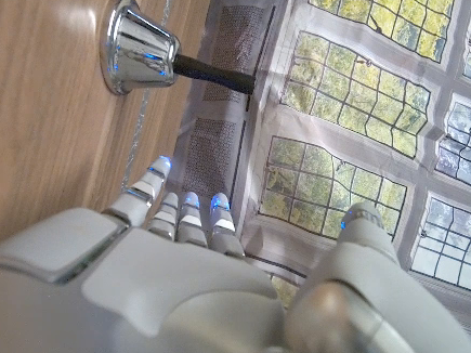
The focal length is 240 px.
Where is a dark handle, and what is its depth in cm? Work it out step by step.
Location: (187, 66)
Opposite edges: (173, 62), (253, 86)
Apparent size = sqrt((253 - 173)**2 + (86 - 62)**2) = 84 px
Physical size ~ 7.3 cm
Distance from the camera = focal length * physical size / apparent size = 240 * 7.3 / 84 = 20.9 cm
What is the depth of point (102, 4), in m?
0.176
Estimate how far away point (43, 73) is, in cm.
14.0
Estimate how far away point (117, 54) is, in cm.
19.6
